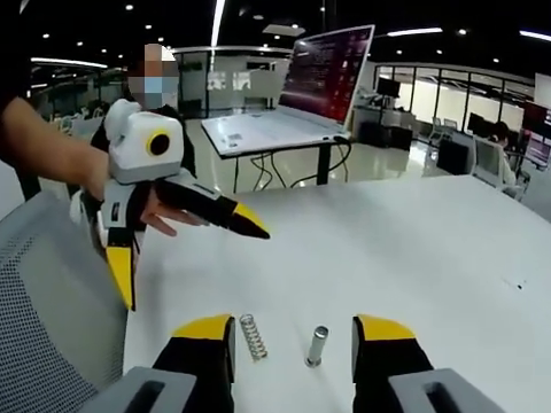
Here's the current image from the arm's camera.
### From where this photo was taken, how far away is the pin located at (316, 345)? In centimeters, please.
roughly 18.2 cm

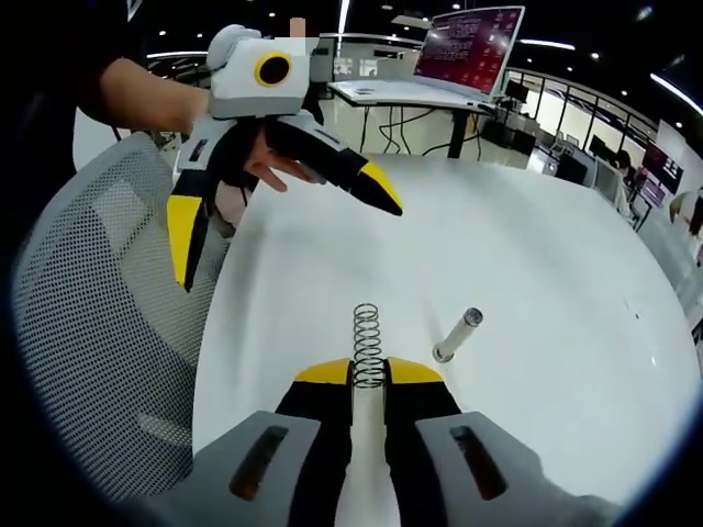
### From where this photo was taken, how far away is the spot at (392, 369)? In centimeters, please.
roughly 9.6 cm

